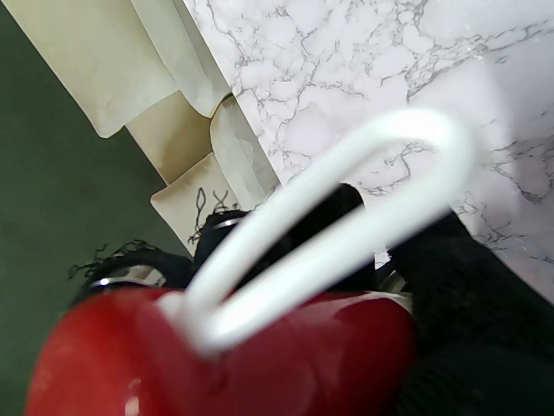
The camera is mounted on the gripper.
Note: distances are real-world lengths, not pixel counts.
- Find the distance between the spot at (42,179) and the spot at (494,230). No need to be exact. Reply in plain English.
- About 0.55 m apart.
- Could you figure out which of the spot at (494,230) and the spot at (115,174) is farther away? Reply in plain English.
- That's the spot at (115,174).
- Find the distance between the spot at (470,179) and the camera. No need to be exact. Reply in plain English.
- Estimated at 0.27 m.
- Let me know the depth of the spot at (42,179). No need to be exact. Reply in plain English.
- I'd say 0.43 m.
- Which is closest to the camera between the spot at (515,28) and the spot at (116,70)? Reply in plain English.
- Going with the spot at (515,28).
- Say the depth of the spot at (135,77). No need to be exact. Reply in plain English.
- Its depth is about 0.48 m.
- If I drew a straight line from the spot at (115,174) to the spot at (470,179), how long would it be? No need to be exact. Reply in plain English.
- Approximately 0.48 m.
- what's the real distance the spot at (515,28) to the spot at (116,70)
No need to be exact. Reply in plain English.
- Roughly 0.48 m.
